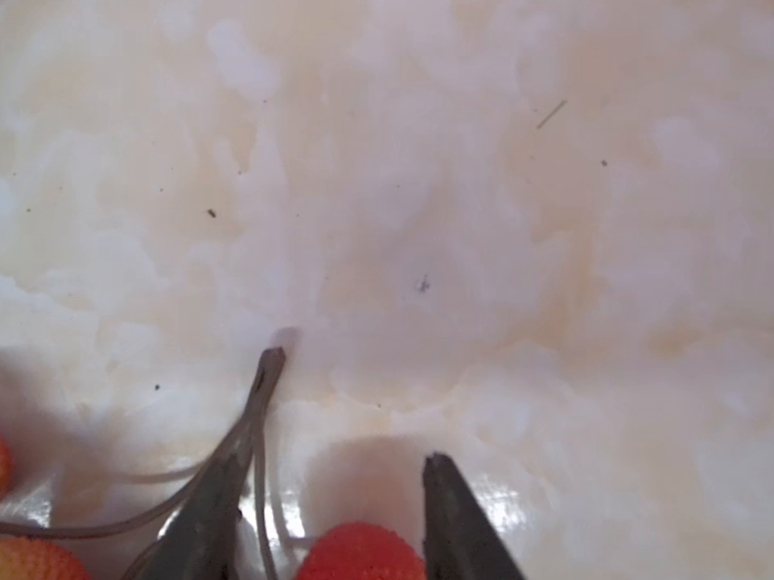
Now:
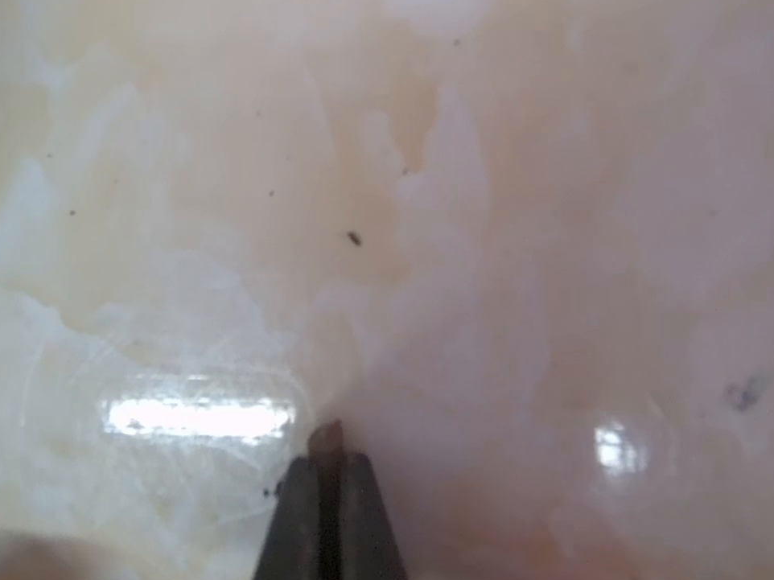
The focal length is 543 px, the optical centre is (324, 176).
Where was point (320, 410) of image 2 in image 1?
[190, 323]
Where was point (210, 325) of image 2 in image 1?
[121, 276]
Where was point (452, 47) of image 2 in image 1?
[262, 103]
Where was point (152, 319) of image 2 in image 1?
[81, 277]
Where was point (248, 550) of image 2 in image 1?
[144, 431]
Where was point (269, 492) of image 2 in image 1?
[159, 384]
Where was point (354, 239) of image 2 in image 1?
[211, 214]
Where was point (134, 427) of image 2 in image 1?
[66, 354]
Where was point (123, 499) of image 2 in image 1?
[55, 410]
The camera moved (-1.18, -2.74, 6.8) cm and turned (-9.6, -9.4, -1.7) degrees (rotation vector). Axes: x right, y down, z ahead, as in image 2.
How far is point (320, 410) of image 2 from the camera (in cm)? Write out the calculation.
Match in image 1: (190, 323)
Lens distortion: small, but non-square pixels can throw off triangulation
Estimated depth ≈ 9.8 cm
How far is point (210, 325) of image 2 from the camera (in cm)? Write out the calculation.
Match in image 1: (121, 276)
Lens distortion: small, but non-square pixels can throw off triangulation
Estimated depth ≈ 10.1 cm
